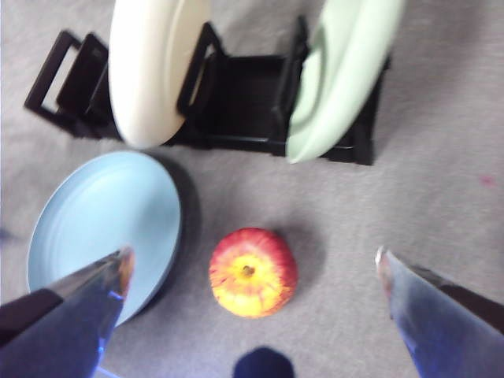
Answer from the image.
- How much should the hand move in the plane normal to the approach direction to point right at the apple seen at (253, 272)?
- You'd move 0.1 inches left and 3.3 inches down.
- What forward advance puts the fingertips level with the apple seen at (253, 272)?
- It's 4.4 inches.
